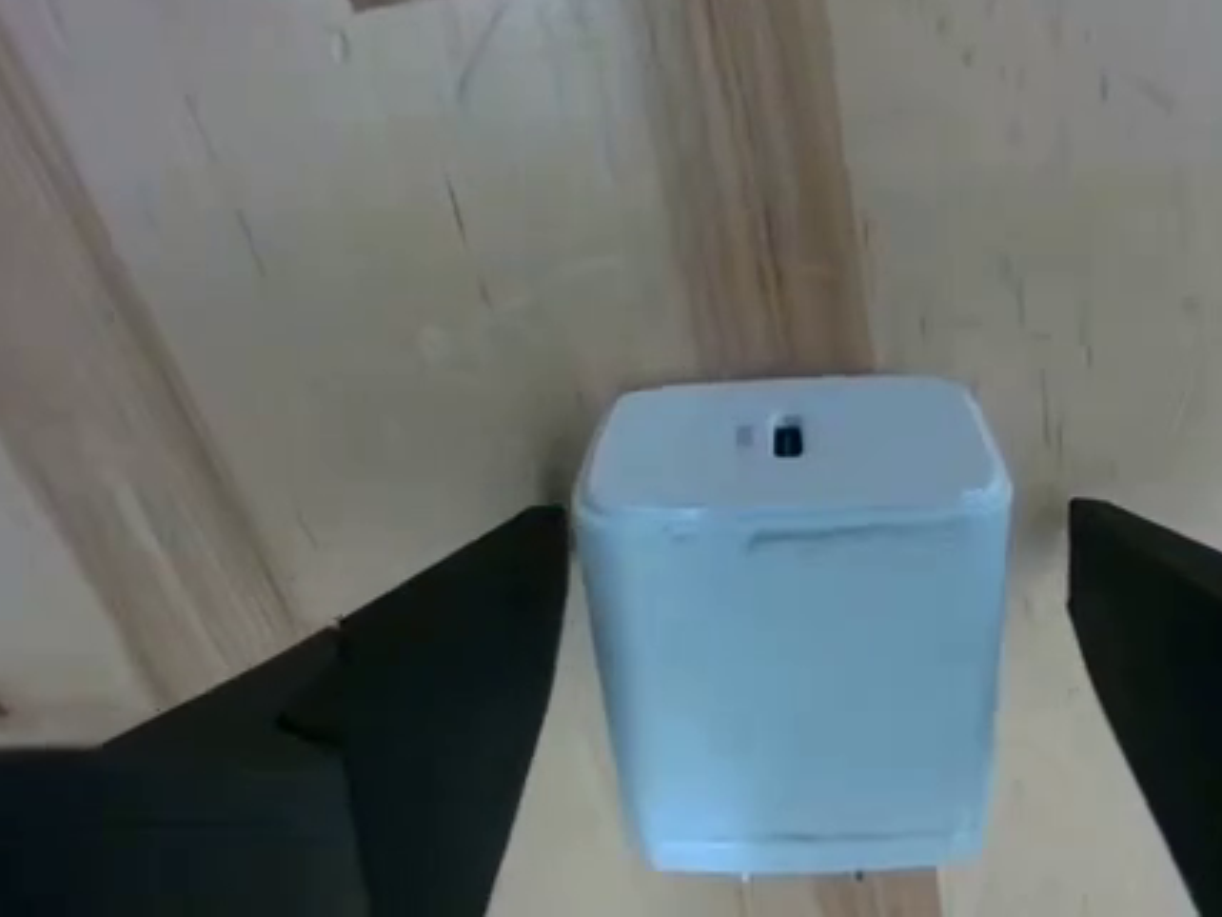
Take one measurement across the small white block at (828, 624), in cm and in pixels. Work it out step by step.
Physical size ~ 3.7 cm
Edges: (592, 633), (1003, 619)
Apparent size = sqrt((1003 - 592)**2 + (633 - 619)**2) = 411 px
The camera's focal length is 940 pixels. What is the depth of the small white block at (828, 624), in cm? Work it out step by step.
Depth = focal length * physical size / apparent size = 940 * 3.7 / 411 = 8.5 cm
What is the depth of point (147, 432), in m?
0.106
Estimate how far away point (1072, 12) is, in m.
0.086
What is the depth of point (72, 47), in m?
0.088
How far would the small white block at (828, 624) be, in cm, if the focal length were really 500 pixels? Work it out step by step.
Depth = focal length * physical size / apparent size = 500 * 3.7 / 411 = 4.5 cm
